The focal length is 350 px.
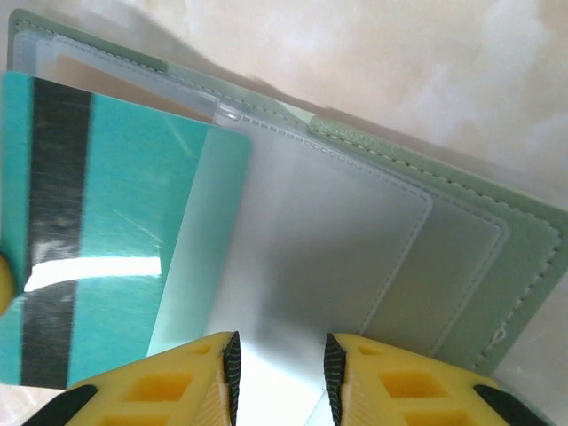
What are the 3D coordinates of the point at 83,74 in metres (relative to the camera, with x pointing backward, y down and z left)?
(-0.099, -0.041, 0.058)

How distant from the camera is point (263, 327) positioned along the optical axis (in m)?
0.100

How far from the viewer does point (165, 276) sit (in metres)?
0.092

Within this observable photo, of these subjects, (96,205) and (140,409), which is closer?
(140,409)

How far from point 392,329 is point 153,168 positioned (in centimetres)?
7.0

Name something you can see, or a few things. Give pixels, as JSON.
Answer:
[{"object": "clear pocket", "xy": [337, 240]}]

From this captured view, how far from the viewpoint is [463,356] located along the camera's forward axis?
8.1cm

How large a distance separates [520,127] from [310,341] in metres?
0.072

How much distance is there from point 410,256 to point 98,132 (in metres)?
0.076

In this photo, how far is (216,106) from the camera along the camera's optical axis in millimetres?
90

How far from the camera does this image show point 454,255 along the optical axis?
76 mm

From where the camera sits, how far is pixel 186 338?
10.3 cm

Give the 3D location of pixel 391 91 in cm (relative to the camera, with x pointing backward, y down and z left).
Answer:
(-7.5, -2.7, -2.3)

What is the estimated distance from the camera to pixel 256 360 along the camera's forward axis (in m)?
0.103

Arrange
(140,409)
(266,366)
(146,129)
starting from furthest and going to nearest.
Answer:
1. (266,366)
2. (146,129)
3. (140,409)

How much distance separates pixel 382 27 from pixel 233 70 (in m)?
0.037

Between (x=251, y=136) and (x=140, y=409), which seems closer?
(x=140, y=409)

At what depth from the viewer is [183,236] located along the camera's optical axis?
90mm
